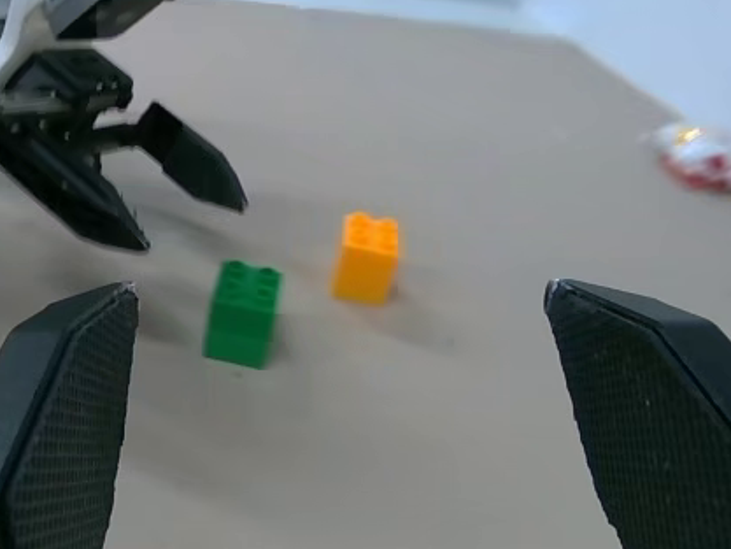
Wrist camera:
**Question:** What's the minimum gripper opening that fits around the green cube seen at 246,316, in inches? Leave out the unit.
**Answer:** 1.2

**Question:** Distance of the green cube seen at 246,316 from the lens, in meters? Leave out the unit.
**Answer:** 0.315

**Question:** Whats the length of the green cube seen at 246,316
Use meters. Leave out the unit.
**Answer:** 0.046

